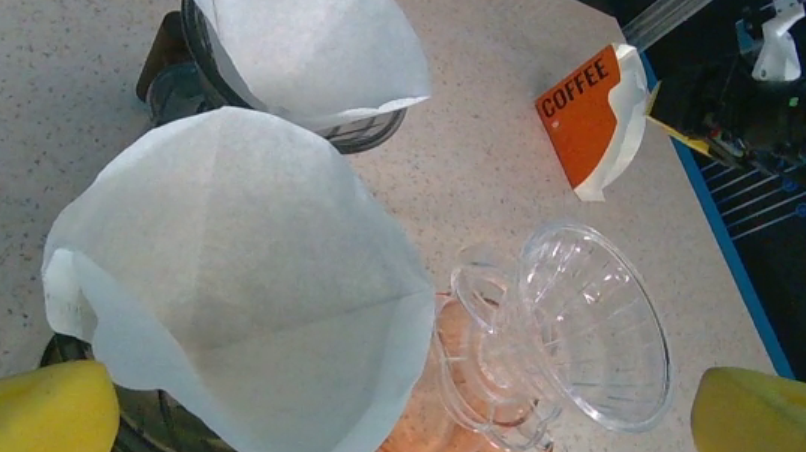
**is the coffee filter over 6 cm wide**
yep

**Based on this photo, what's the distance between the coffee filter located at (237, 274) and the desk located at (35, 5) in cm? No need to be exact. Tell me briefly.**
I'd say 29 cm.

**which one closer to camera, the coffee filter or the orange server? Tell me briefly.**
Looks like the coffee filter.

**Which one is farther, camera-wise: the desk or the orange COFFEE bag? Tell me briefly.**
The orange COFFEE bag is more distant.

